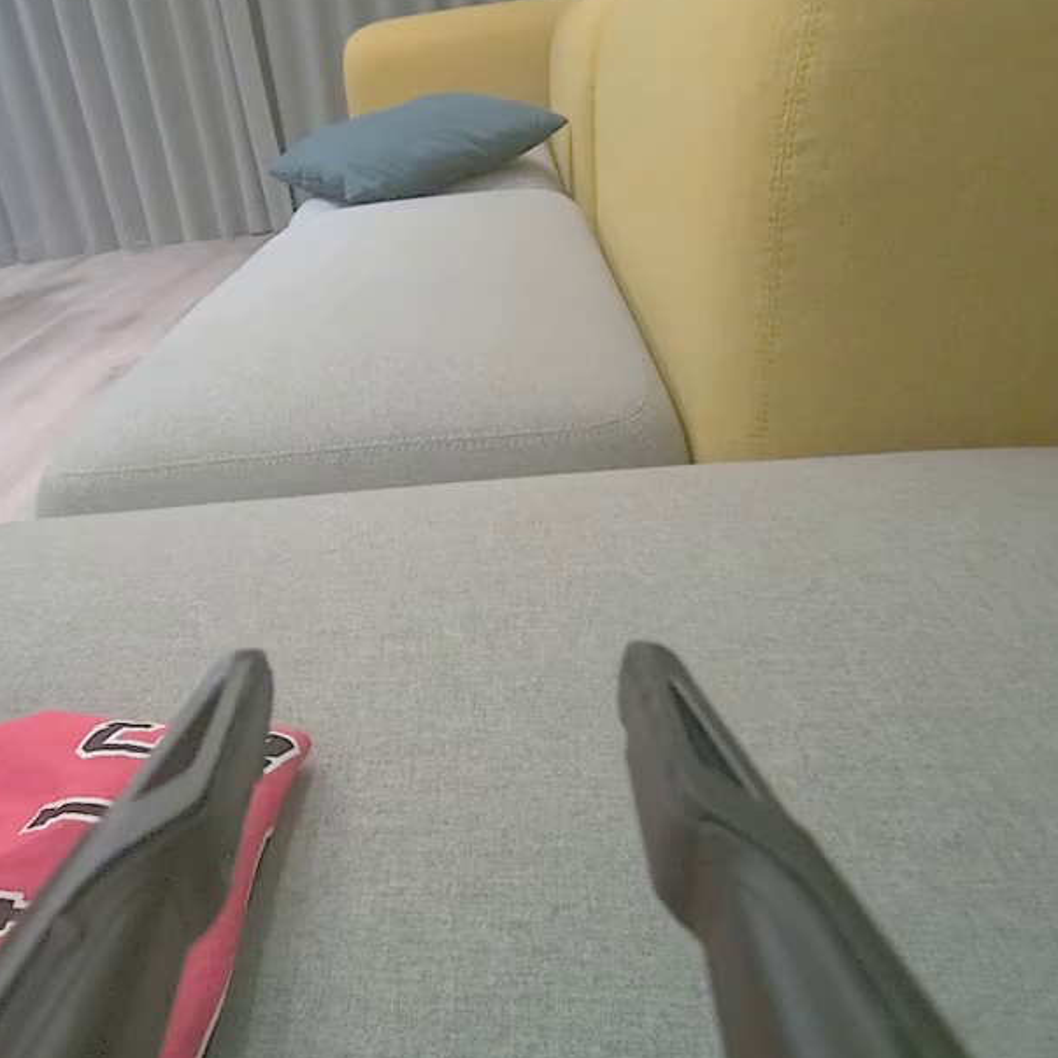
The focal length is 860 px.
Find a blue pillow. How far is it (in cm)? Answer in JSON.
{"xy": [388, 155], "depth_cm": 162.1}
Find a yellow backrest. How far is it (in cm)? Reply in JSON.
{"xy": [918, 99], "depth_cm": 48.3}
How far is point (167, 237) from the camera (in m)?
3.743
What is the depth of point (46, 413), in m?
1.956
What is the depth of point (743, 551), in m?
0.401
